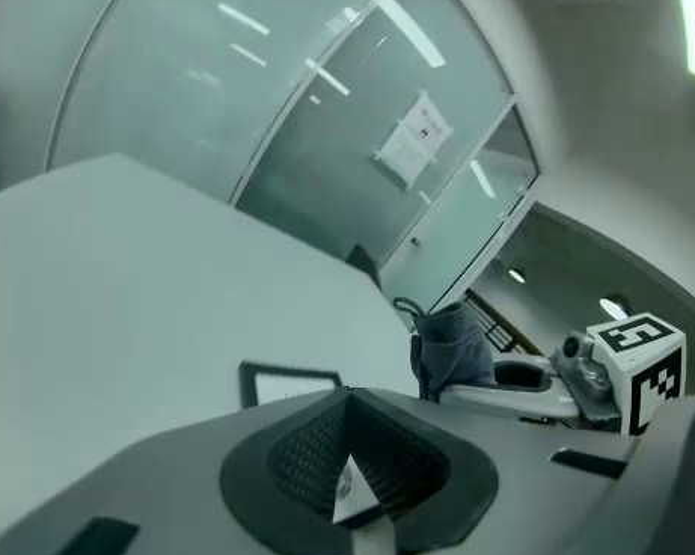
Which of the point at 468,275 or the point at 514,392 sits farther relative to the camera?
the point at 468,275

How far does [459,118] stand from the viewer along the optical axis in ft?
4.04

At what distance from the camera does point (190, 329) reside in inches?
9.54

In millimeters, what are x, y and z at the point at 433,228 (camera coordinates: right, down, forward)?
(948, -545, 2403)

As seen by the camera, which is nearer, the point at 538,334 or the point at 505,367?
the point at 505,367

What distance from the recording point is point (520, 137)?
5.059 ft

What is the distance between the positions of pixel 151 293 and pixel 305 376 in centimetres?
23.3

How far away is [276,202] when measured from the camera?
1.18 metres

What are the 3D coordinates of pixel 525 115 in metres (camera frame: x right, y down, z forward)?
(1.448, -1.336, 1.349)

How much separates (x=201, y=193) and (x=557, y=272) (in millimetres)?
5128

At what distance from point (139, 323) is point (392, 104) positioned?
4.641 ft

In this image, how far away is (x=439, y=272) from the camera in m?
2.39

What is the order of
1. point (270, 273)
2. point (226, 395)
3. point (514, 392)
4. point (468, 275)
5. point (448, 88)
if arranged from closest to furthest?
point (514, 392) → point (226, 395) → point (270, 273) → point (448, 88) → point (468, 275)

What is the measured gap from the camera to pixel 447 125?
48.80 inches

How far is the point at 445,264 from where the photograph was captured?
235.4 cm

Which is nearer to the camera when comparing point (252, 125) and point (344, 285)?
point (344, 285)

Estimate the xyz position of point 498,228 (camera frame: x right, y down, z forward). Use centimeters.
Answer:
(157.0, -51.9, 210.2)

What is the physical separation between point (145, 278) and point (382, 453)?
34.1 centimetres

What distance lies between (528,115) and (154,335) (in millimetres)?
2495

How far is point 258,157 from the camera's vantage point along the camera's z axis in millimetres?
1018

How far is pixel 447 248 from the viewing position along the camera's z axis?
230.3cm

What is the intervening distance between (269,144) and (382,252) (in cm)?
103.0

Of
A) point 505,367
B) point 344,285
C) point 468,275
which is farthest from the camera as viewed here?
point 468,275
